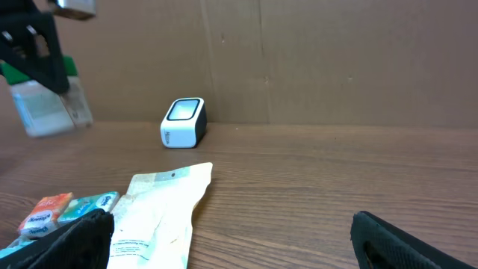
In the camera's view, shifting the gripper which way, right or left, would narrow the sideways gap to the bottle near (54, 113)?
left
From the camera's point of view, which way should the gripper move to get away from the green packet near (103, 201), left or right?
right
Would the lens need a longer focus distance for the green packet near (103, 201) than for the bottle near (54, 113)?
yes
